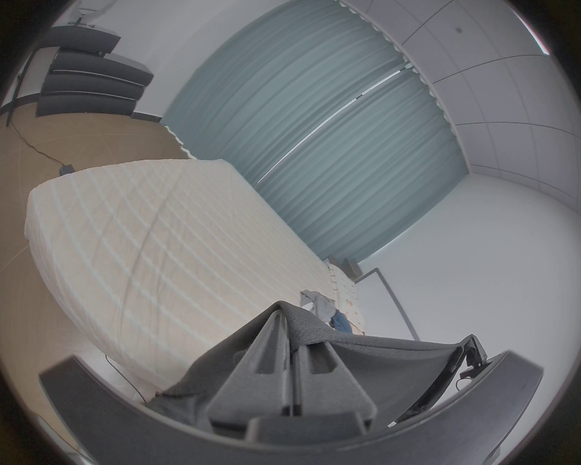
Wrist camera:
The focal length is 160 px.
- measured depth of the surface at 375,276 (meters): 1.65
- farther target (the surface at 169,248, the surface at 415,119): surface at 415,119
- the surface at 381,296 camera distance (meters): 1.41
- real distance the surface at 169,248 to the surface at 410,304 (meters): 1.74
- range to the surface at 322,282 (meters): 1.32
